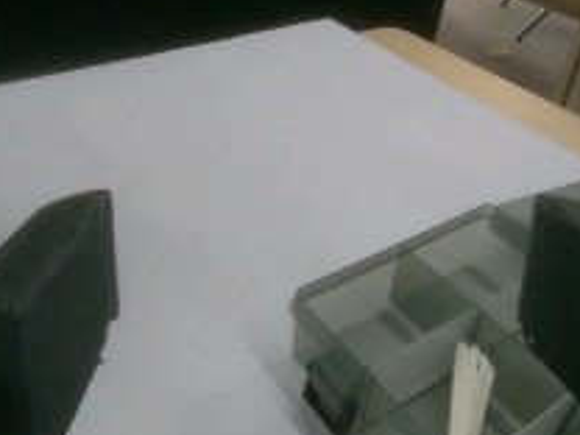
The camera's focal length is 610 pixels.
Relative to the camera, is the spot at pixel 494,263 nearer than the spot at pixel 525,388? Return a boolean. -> false
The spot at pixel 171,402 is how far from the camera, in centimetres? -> roughly 26.2 cm
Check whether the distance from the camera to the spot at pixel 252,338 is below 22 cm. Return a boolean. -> false
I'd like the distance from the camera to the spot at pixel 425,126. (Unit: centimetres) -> roughly 46.8 cm
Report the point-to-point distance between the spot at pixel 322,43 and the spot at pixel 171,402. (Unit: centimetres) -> roughly 40.8 cm
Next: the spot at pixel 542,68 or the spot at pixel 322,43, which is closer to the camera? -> the spot at pixel 322,43
